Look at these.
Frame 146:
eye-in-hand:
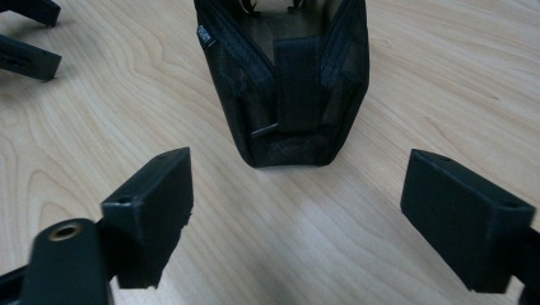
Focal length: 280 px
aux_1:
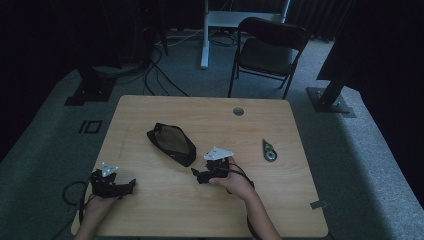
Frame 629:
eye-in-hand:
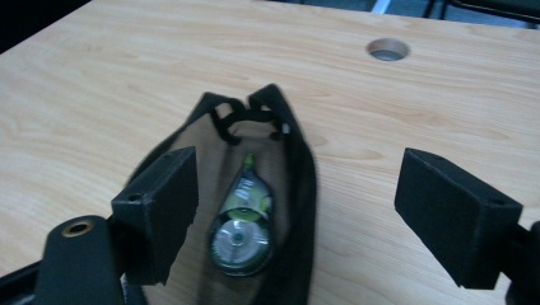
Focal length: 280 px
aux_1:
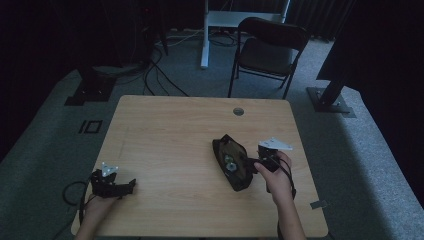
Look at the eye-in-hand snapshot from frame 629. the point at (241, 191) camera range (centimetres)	21.8
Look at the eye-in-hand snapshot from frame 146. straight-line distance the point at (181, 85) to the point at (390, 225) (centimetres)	18.0
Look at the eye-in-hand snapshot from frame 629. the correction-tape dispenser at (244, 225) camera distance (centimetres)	20.0
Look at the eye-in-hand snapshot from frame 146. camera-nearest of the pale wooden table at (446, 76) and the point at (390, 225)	point at (390, 225)
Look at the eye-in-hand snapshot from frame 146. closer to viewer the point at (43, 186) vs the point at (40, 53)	point at (43, 186)
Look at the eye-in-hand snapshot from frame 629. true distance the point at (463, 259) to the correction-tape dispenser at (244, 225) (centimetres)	14.9
